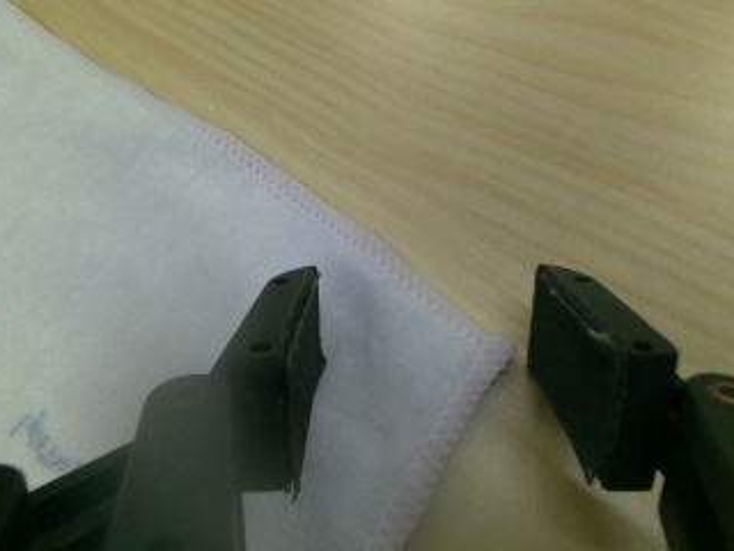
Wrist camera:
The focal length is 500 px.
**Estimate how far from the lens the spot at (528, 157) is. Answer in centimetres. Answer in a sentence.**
From the lens, the spot at (528, 157) is about 13.5 cm away.

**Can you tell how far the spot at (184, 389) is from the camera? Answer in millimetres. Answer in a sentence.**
Relative to the camera, the spot at (184, 389) sits at a depth of 69 mm.

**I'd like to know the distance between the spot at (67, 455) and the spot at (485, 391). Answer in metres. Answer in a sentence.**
The distance from the spot at (67, 455) to the spot at (485, 391) is 0.084 m.

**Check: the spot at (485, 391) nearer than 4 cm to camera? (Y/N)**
N

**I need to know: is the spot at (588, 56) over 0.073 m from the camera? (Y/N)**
Y

